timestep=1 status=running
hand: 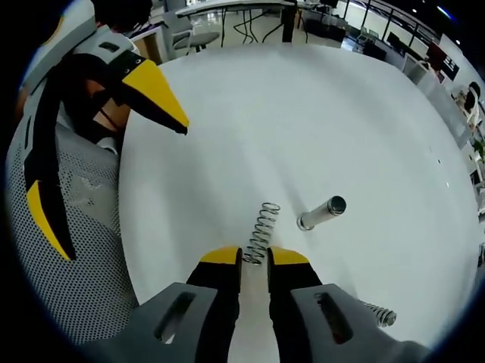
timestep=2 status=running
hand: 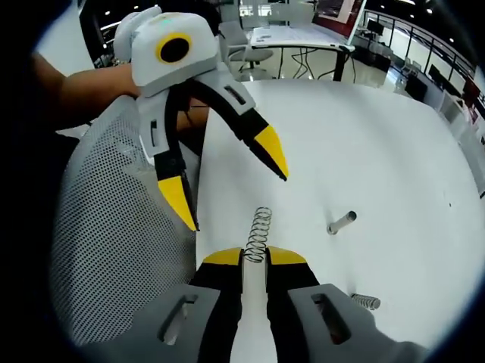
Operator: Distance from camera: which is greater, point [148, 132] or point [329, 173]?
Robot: point [329, 173]
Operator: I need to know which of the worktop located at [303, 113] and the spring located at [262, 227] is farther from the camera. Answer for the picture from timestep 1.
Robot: worktop
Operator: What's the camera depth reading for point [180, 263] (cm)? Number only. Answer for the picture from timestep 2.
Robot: 19.1
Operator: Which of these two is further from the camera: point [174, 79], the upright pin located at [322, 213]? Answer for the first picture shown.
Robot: point [174, 79]
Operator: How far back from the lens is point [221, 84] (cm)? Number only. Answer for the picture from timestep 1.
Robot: 21.9
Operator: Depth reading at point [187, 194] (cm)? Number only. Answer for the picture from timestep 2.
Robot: 11.9
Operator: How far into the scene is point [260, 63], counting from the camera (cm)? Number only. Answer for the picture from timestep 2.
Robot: 204.8
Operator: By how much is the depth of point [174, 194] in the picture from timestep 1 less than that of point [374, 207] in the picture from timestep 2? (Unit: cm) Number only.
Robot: 5.4
